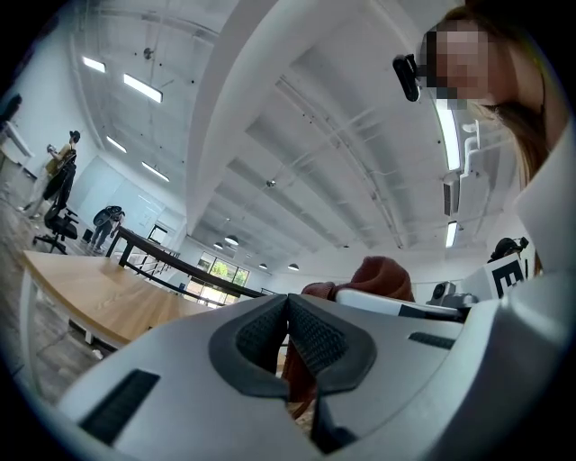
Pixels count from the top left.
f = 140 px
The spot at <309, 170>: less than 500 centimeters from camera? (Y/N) Y.
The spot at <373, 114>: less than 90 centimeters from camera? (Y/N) N.
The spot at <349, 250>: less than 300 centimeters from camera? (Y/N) N.
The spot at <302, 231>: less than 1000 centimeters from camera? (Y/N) Y.
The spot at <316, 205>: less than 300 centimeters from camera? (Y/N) N.
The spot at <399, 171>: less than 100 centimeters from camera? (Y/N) N.
